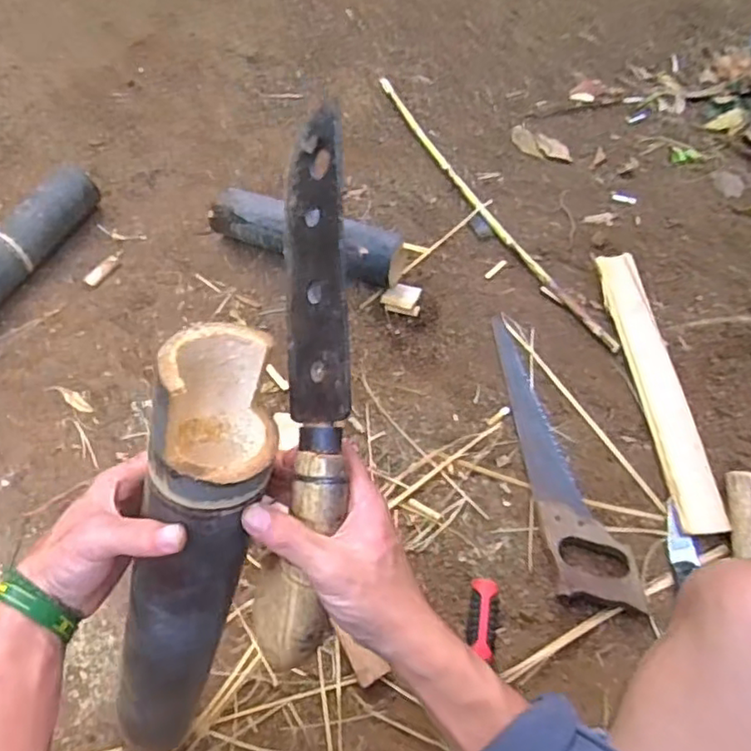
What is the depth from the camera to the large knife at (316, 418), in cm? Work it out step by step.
Opposite edges: (335, 109), (291, 668)
Physical size parallel to the image plane ≈ 37.9 cm
Size in pixels = √((335 − 291)² + (668 − 109)²) = 561 px
Focal length ≈ 620 px
Distance from the camera = focal length × physical size / size in pixels = 620 × 37.9 / 561 = 41.9 cm
